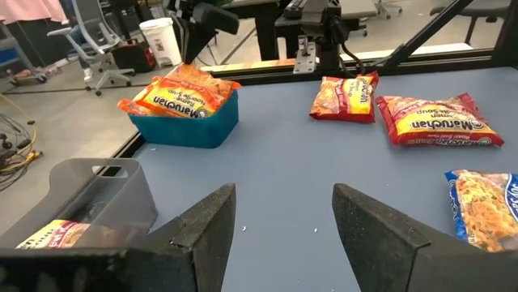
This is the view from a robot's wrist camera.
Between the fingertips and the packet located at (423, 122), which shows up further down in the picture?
The fingertips.
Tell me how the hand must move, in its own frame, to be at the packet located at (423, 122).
Right 21.9 cm; down 3.5 cm; forward 26.3 cm.
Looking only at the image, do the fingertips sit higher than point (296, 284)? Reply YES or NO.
YES.
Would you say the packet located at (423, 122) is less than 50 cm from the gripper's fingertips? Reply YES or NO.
YES.
